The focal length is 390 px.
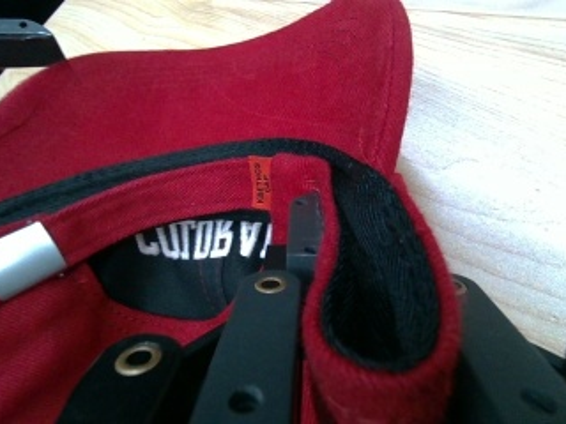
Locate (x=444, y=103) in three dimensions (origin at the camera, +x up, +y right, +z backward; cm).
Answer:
(5.6, 8.3, -19.2)

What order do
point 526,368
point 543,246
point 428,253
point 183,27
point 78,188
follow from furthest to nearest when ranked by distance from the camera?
point 183,27, point 78,188, point 543,246, point 428,253, point 526,368

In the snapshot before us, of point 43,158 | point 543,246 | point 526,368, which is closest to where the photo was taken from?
point 526,368

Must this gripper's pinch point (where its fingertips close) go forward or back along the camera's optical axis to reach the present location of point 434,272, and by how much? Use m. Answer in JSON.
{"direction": "back", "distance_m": 0.040}

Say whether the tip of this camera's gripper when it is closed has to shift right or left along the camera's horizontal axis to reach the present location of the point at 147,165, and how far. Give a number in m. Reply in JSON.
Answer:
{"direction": "left", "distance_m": 0.075}

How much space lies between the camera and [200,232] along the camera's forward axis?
0.586ft

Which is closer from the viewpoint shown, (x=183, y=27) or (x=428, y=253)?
(x=428, y=253)

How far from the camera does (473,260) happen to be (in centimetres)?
16.1

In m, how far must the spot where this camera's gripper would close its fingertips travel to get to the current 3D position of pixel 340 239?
0.021

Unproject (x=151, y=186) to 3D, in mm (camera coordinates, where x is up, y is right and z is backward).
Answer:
(11, -57, -170)

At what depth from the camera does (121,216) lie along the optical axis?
0.558 feet

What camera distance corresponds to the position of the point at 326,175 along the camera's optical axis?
0.430ft

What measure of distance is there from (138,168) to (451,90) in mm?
158

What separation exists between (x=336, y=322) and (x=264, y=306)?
1.4 cm

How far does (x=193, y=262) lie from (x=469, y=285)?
0.128 m

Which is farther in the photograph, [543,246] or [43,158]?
[43,158]

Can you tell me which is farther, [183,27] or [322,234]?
[183,27]

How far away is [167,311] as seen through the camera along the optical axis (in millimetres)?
181

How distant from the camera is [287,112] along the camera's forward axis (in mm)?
203

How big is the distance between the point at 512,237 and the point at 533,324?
3.6cm

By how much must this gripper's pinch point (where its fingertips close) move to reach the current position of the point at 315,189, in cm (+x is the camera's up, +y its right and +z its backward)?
(1.4, -0.4, -2.5)

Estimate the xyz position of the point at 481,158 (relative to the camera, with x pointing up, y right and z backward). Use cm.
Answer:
(2.5, 9.3, -17.3)

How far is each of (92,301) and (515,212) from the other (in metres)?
0.190

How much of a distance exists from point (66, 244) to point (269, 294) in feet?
0.412

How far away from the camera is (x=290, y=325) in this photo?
2.56 inches

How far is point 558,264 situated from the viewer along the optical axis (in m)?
0.146

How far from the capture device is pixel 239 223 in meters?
0.177
